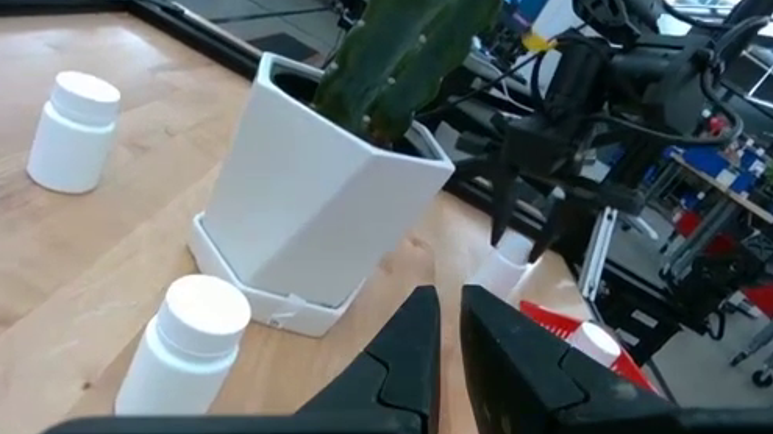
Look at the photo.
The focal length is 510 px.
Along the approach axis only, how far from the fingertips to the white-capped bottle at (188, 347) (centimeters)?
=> Something like 7.6 cm.
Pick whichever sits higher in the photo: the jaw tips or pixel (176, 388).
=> The jaw tips are higher in the photo.
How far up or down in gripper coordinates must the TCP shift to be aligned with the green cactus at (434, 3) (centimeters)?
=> Shift 6.9 cm up.
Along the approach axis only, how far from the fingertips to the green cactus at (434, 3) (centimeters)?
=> Something like 20.1 cm.
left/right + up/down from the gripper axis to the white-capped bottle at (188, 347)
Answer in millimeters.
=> Move 96 mm left and 65 mm down.
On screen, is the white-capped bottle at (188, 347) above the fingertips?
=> No.
